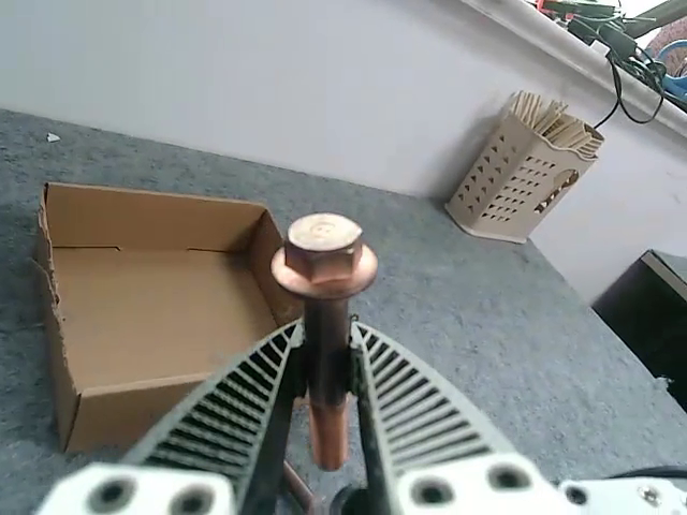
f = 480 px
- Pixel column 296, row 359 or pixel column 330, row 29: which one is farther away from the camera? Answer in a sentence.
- Depth comparison of pixel column 296, row 359 and pixel column 330, row 29: the farther is pixel column 330, row 29.
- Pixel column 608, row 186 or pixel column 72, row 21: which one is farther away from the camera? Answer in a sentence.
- Depth comparison of pixel column 608, row 186 and pixel column 72, row 21: the farther is pixel column 608, row 186.
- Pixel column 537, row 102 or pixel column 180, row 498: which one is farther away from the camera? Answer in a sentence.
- Depth comparison of pixel column 537, row 102 and pixel column 180, row 498: the farther is pixel column 537, row 102.
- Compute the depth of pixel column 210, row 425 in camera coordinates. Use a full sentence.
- The distance between the camera and pixel column 210, row 425 comes out to 9.1 cm.
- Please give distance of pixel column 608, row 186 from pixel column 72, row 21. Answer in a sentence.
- Pixel column 608, row 186 and pixel column 72, row 21 sit about 78.4 cm from each other.
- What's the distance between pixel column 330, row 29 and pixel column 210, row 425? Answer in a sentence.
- The straight-line distance between pixel column 330, row 29 and pixel column 210, row 425 is 47.2 cm.
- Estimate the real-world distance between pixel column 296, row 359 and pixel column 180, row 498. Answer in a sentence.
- The distance of pixel column 296, row 359 from pixel column 180, row 498 is about 4.7 cm.
